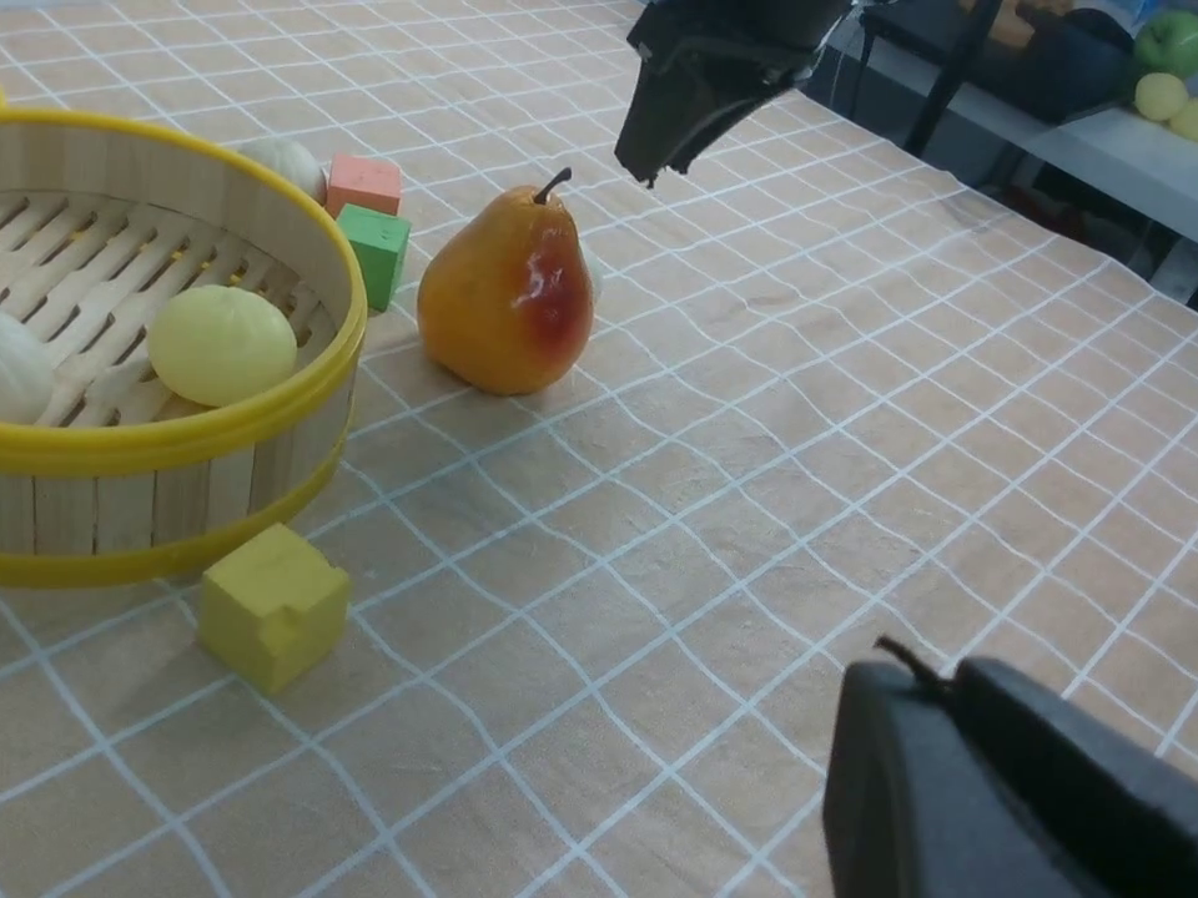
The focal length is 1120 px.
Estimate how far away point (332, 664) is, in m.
0.399
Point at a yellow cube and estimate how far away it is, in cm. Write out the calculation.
Pixel: (272, 600)
Edge pixels: (226, 662), (317, 551)
Size in pixels = sqrt((317 - 226)**2 + (662 - 551)**2) = 144 px
Physical size ~ 4.8 cm
Distance from the camera = focal length * physical size / size in pixels = 1120 * 4.8 / 144 = 37.3 cm
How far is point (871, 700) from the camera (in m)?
0.106
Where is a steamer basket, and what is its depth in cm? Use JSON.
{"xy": [45, 213], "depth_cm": 49.7}
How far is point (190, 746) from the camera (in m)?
0.359
